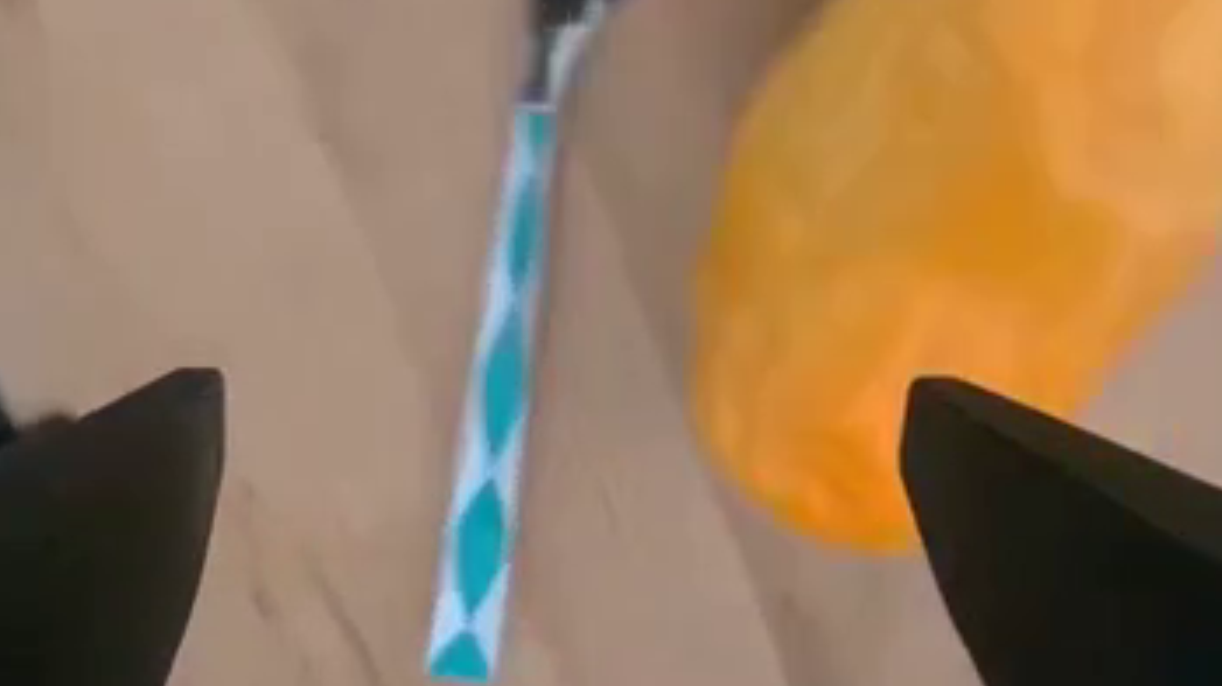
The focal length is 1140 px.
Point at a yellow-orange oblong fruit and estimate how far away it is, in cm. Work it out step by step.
Location: (1013, 110)
Endpoints: (824, 4), (1214, 244)
Size in pixels = sqrt((1214 - 824)^2 + (244 - 4)^2) = 458 px
True size: about 5.5 cm
Distance = focal length * true size / size in pixels = 1140 * 5.5 / 458 = 13.7 cm
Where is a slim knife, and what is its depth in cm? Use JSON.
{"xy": [540, 183], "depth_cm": 19.5}
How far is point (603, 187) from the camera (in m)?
0.195
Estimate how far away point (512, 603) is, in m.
0.230
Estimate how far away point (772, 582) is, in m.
0.210
